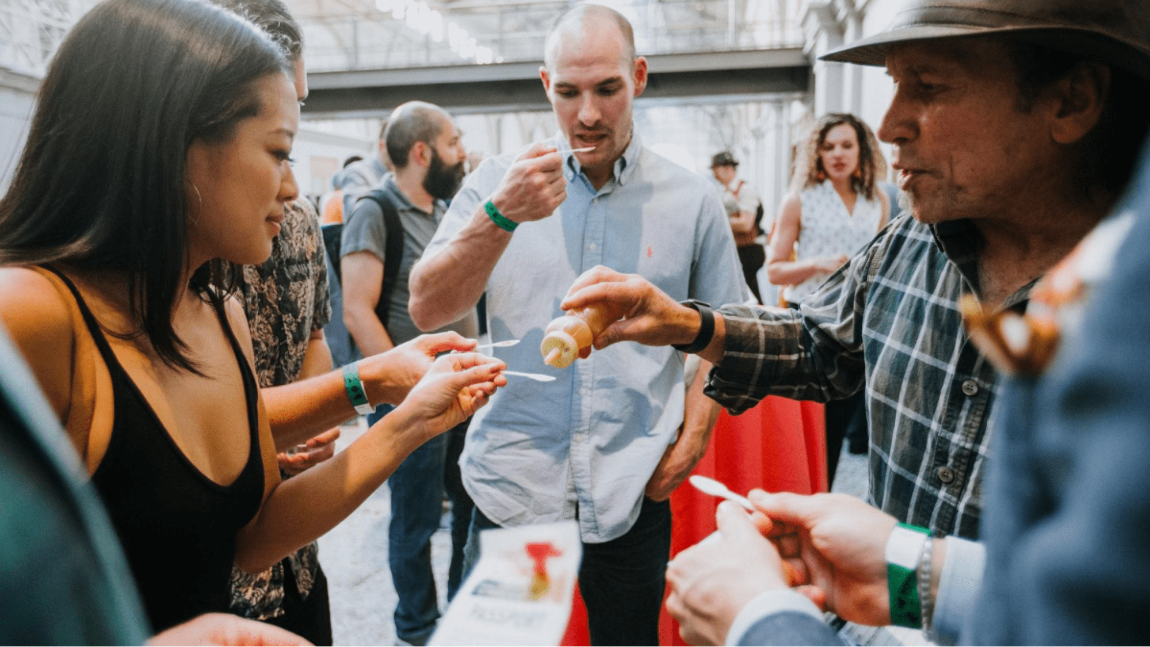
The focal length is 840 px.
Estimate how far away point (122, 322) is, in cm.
91.6
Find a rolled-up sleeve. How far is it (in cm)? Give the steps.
Position in the image: (797, 343)
Opposite edges: (712, 398), (887, 241)
Size in pixels = √((887 - 712)² + (398 - 241)²) = 235 px
True size ≈ 34.8 cm
Distance = focal length · true size / size in pixels = 840 · 34.8 / 235 = 124.4 cm
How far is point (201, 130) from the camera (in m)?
0.933
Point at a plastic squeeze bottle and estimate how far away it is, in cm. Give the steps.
Position in the image: (576, 332)
Opposite edges: (543, 356), (618, 306)
Size in pixels = √((618 - 543)² + (356 - 306)²) = 90 px
True size ≈ 12.0 cm
Distance = focal length · true size / size in pixels = 840 · 12.0 / 90 = 112.0 cm
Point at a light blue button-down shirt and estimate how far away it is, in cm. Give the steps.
Position in the image: (611, 386)
Opposite edges: (542, 521), (638, 141)
Size in pixels = √((638 - 542)² + (521 - 141)²) = 392 px
True size ≈ 68.9 cm
Distance = focal length · true size / size in pixels = 840 · 68.9 / 392 = 147.6 cm
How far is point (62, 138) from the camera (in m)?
0.871
